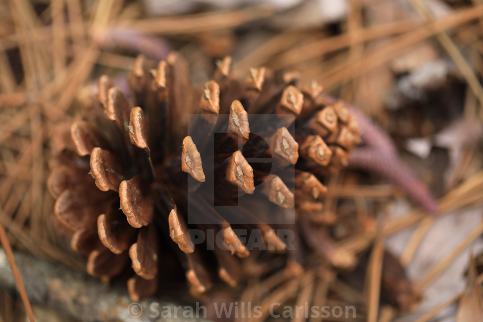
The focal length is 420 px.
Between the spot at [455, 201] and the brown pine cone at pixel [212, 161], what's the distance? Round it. ~0.08 meters
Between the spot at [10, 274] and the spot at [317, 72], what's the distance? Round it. ~0.12 meters
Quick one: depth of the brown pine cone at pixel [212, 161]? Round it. ~0.10 meters
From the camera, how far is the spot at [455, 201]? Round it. ~0.13 meters
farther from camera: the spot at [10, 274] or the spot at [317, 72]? The spot at [317, 72]
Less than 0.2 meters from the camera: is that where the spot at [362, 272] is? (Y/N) Y
